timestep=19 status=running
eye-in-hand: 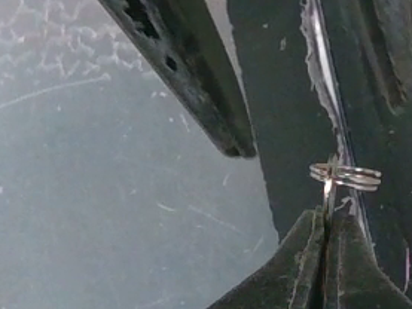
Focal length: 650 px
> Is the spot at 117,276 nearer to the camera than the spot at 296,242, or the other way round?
The spot at 296,242
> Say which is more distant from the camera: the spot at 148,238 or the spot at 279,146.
The spot at 148,238
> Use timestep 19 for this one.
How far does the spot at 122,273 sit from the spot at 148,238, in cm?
3.5 centimeters
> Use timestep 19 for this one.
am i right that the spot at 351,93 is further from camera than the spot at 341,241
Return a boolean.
True
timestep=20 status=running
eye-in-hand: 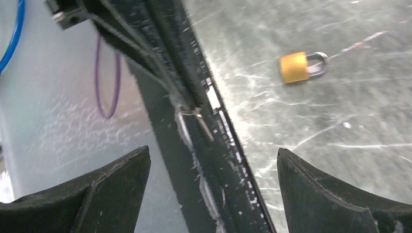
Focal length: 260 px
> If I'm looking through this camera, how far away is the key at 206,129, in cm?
37.3 centimeters
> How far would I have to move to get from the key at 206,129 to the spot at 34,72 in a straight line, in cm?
41.7 centimeters
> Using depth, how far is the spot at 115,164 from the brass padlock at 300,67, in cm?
26.6 centimeters
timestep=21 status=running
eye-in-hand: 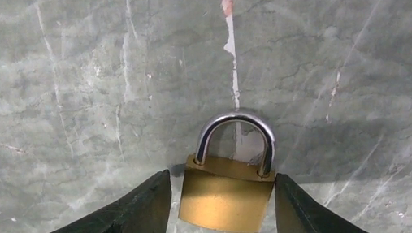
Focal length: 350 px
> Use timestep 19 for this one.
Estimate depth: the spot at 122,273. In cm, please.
44.3 centimeters
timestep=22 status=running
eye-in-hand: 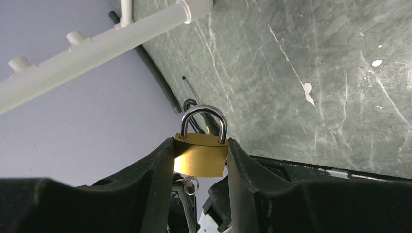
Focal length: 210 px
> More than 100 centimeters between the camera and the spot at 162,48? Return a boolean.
False
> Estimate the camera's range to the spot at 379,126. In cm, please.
21.2 centimeters
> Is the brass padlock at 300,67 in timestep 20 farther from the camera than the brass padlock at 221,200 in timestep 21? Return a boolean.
True
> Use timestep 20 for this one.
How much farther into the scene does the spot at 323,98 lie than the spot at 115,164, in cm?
19.4 centimeters
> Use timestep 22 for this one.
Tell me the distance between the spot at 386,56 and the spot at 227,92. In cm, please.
26.6 centimeters
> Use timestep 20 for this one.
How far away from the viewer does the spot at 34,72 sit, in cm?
55.3 centimeters
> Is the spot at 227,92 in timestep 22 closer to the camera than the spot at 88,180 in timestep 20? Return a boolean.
False
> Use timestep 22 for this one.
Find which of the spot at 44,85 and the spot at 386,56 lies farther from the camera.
The spot at 44,85
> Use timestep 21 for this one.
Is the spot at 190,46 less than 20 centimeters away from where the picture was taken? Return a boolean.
True
